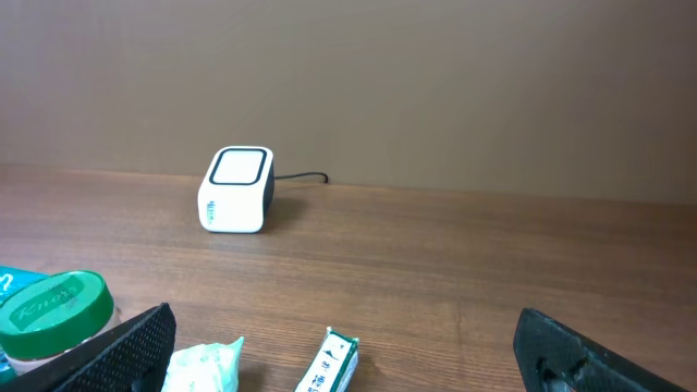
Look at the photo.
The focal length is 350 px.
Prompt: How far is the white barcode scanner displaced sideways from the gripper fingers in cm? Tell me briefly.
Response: Close to 15.1 cm left.

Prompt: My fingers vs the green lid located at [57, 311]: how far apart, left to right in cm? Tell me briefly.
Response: From here, 19.9 cm left.

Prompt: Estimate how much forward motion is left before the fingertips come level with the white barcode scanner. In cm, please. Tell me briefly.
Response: About 36.4 cm along the axis.

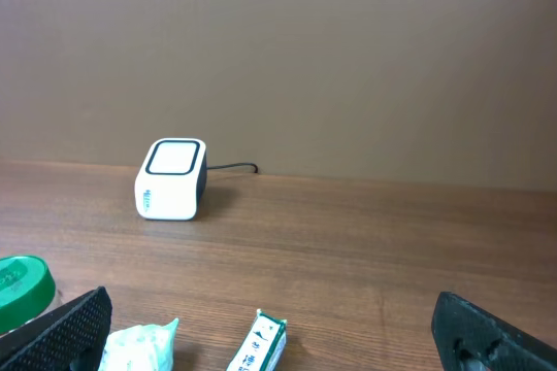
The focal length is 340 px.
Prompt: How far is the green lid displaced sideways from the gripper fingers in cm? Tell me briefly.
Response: Close to 19.7 cm left.

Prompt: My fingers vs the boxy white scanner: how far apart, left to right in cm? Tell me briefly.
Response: From here, 14.8 cm left.

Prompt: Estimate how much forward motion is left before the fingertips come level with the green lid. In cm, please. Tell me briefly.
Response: About 11.2 cm along the axis.

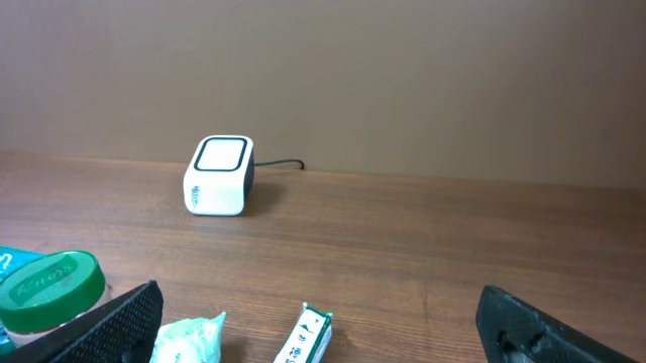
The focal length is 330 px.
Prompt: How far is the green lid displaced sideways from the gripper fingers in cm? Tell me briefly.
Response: Close to 19.9 cm left.

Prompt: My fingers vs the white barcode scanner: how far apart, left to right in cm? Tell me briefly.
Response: From here, 15.1 cm left.

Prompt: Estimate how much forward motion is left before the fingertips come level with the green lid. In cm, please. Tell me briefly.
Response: About 11.2 cm along the axis.

